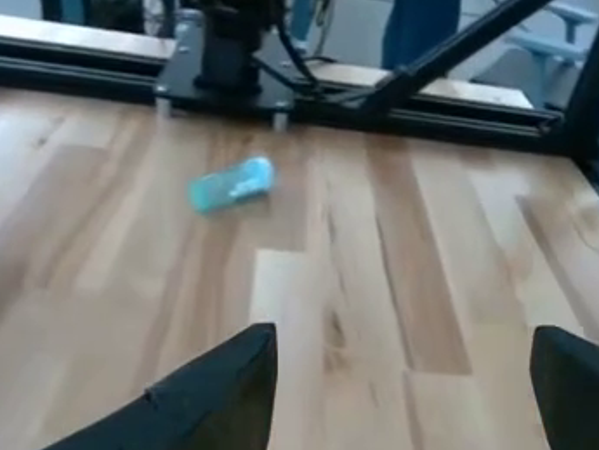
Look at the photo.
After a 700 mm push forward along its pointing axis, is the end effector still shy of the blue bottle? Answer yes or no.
no
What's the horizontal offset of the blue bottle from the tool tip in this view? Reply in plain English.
For the fingers to line up with the blue bottle, the hand should shift 104 mm left.
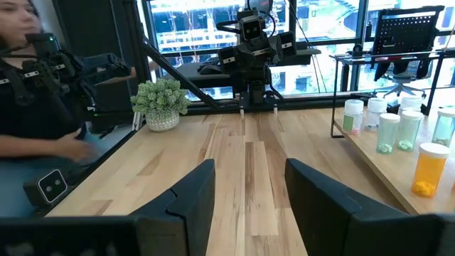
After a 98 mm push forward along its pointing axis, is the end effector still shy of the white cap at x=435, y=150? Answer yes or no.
yes
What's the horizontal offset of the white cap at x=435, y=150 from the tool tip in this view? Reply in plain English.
For the fingers to line up with the white cap at x=435, y=150, the hand should shift 214 mm right.
